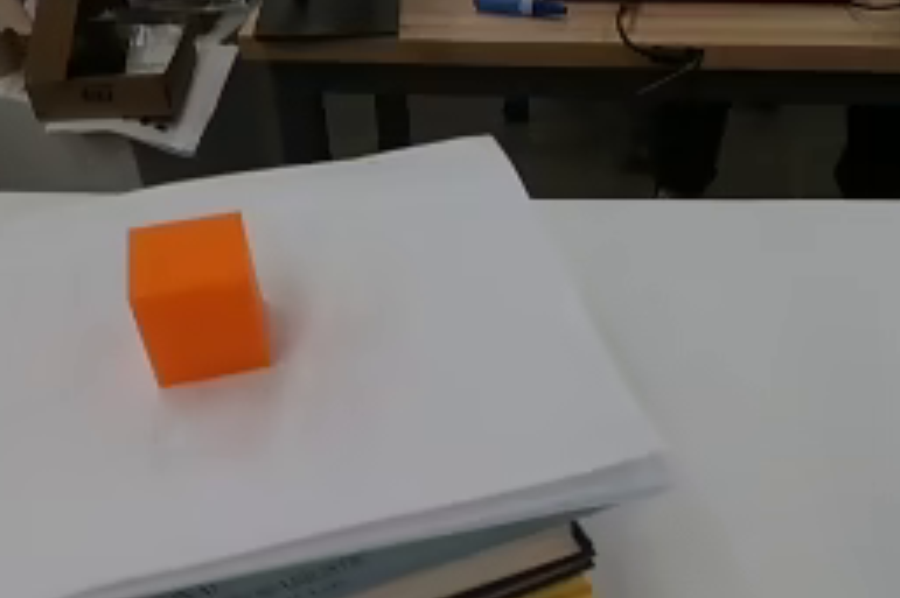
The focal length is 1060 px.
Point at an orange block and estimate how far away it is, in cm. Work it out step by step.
Position in the image: (197, 299)
Edges: (135, 310), (256, 286)
Size in pixels = sqrt((256 - 135)**2 + (310 - 286)**2) = 123 px
True size ~ 3.9 cm
Depth = focal length * true size / size in pixels = 1060 * 3.9 / 123 = 33.6 cm
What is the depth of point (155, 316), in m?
0.350
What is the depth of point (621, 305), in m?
0.644
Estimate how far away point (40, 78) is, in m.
1.353
